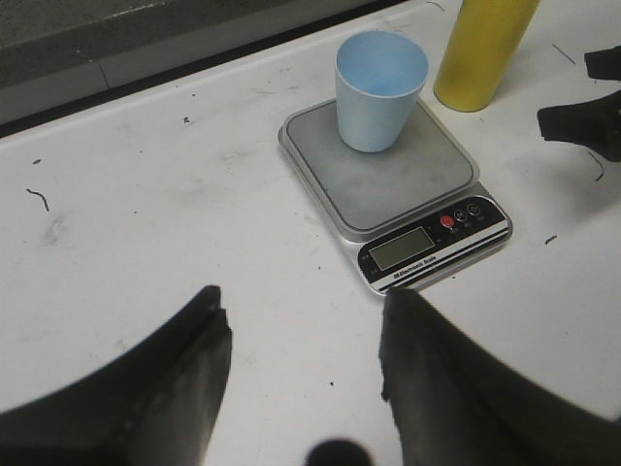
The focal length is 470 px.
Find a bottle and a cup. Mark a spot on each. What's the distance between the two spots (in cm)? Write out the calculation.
Bottle: at (490, 26), depth ≈ 42.7 cm
Cup: at (382, 67), depth ≈ 41.5 cm
Offset across the image ≈ 10.5 cm
Depth offset = 42.7 - 41.5 = 1.2 cm
Total distance = √(offset across the image² + depth offset²) = √(10.5² + 1.2²) = 10.6 cm
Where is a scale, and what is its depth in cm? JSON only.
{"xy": [410, 213], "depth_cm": 40.5}
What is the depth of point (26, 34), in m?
0.415
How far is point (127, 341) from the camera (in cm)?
37.5
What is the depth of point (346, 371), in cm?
36.9
